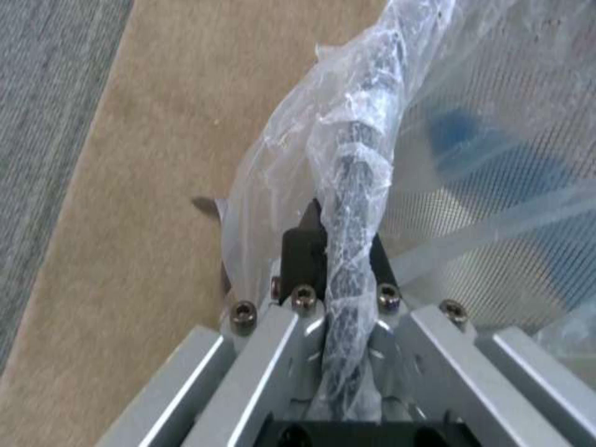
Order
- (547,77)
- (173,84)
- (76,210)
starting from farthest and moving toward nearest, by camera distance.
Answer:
(173,84), (76,210), (547,77)

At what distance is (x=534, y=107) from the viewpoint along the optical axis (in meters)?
0.197

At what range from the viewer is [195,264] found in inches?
17.18

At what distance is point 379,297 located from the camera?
102 mm

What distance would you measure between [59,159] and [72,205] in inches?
2.38

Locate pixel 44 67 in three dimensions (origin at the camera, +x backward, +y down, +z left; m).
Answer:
(-0.446, -0.178, 0.377)

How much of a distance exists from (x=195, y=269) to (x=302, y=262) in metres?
0.355

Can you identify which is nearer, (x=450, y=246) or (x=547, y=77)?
(x=547, y=77)

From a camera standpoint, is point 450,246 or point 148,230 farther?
point 148,230

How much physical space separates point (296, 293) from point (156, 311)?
371mm

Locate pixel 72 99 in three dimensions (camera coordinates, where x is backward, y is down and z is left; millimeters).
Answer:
(-446, -143, 335)

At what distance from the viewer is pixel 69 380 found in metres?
0.371

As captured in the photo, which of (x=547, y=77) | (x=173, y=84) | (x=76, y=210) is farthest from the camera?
(x=173, y=84)

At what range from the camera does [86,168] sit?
42.4cm

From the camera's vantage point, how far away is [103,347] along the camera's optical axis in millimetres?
387

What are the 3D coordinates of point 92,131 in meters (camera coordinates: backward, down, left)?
(-0.437, -0.103, 0.299)

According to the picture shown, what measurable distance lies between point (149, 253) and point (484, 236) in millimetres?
403

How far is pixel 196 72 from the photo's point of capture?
498 mm

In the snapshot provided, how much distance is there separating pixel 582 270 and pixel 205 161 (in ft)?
1.449

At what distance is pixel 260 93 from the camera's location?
52.0 centimetres

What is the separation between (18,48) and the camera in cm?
44.1

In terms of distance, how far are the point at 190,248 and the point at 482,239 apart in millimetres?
364

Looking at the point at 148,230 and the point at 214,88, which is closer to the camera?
the point at 148,230
